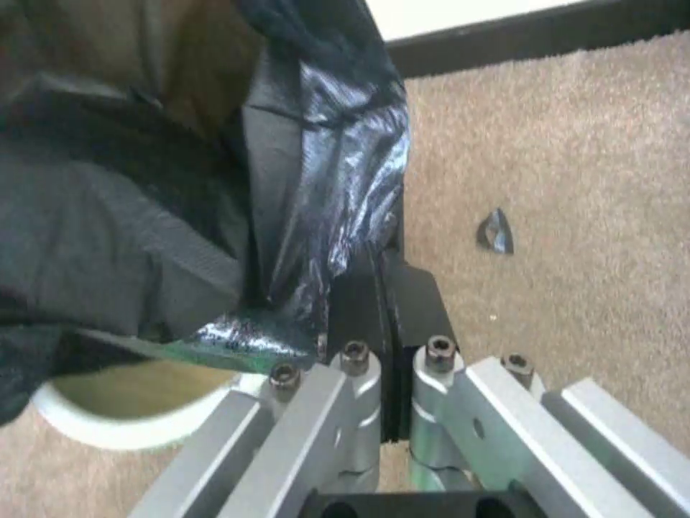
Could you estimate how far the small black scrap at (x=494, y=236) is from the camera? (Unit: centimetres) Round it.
The camera is 43 centimetres from the small black scrap at (x=494, y=236).
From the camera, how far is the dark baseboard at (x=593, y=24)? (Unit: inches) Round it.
Roughly 18 inches.
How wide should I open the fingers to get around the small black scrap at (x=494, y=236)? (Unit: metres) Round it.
Approximately 0.04 metres.
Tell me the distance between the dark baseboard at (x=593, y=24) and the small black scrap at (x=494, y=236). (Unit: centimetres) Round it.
Best guess: 27 centimetres.
